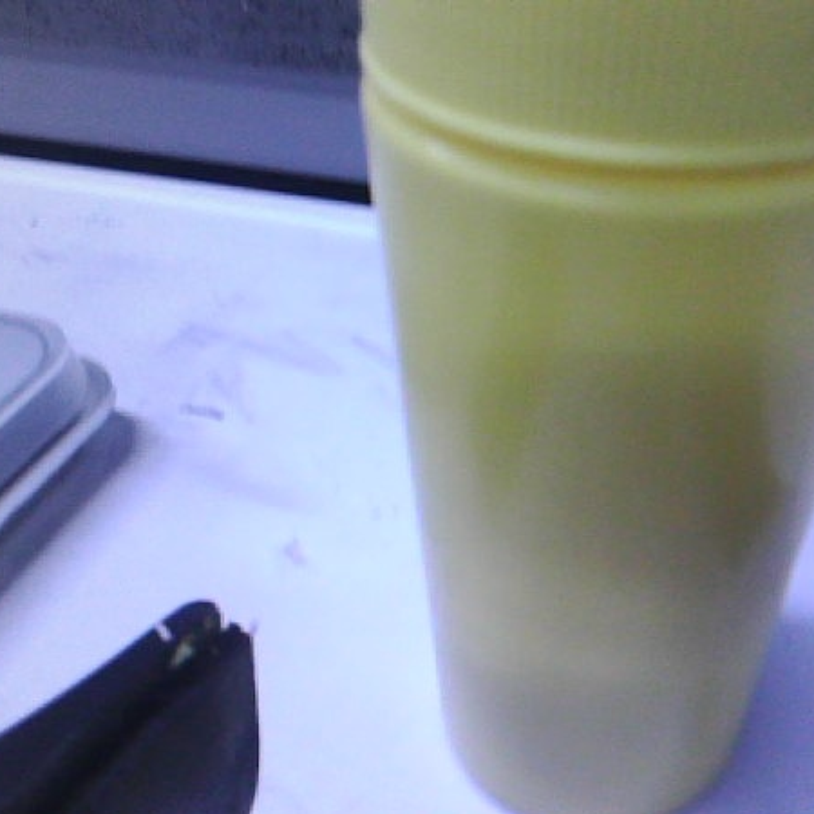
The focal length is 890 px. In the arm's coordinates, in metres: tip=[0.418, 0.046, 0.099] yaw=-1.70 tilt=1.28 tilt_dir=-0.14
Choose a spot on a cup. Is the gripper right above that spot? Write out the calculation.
Cup: pixel (646, 199)
Where the gripper would land: (542, 657)
Gap right in the picture ≈ 0.009 m
Gap up in the picture ≈ 0.003 m
Picture right, in the arm's axes = (cos(yaw), sin(yaw)) = (cos(-1.70), sin(-1.70)) = (-0.129, -0.992)
Picture up, in the arm's axes = (-sin(yaw), cos(yaw)) = (0.992, -0.129)
Move = gap right · picture right + gap up · picture up = 0.009 · (-0.129, -0.992) + 0.003 · (0.992, -0.129) = (0.002, -0.009) m
New position = tip + move = (0.418, 0.046) + (0.002, -0.009) = (0.420, 0.037) m
Length of the move = √(0.002² + (-0.009)²) = 0.009 m
Lined up (within 0.02 m)? 0.009 < 0.02, so yes
